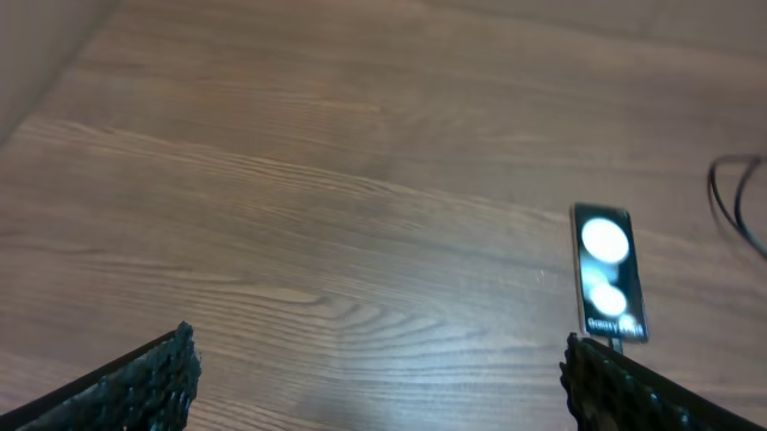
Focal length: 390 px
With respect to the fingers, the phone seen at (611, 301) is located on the right.
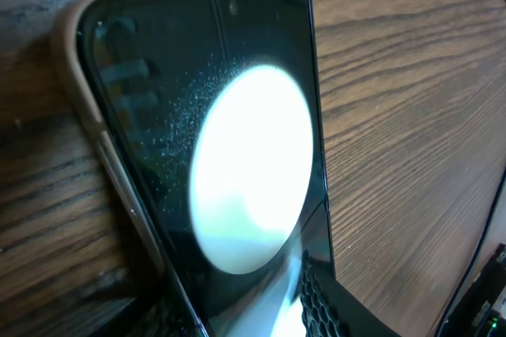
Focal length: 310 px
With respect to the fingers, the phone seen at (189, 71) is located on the left.
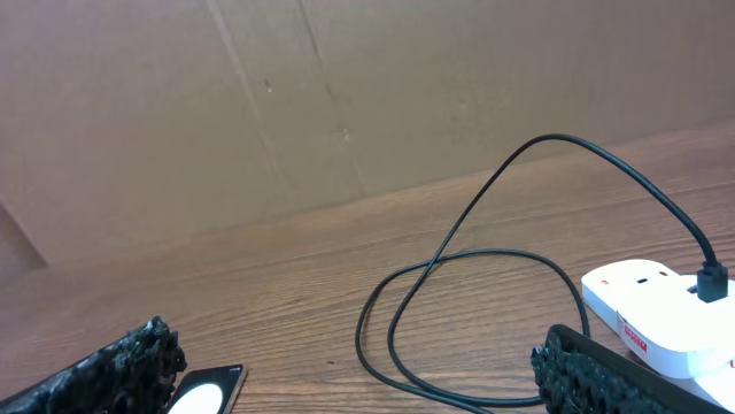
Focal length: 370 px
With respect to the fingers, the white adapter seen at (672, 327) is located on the right.
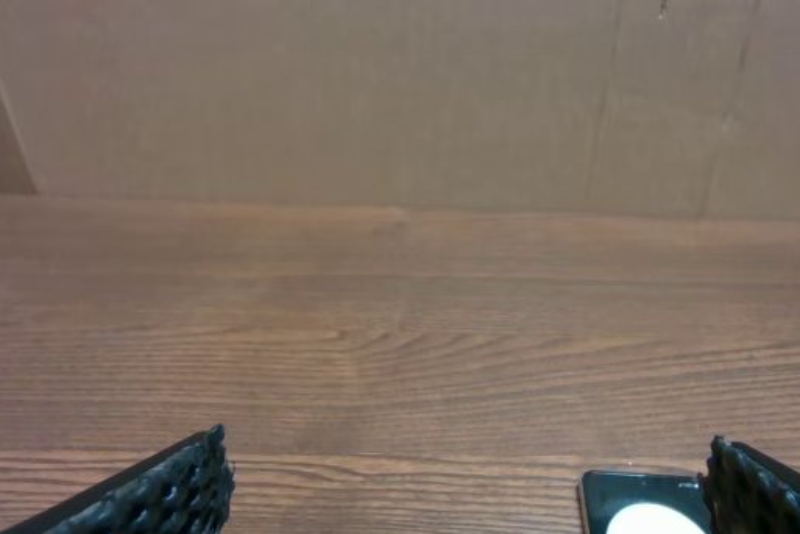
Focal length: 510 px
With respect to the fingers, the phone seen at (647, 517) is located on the right.
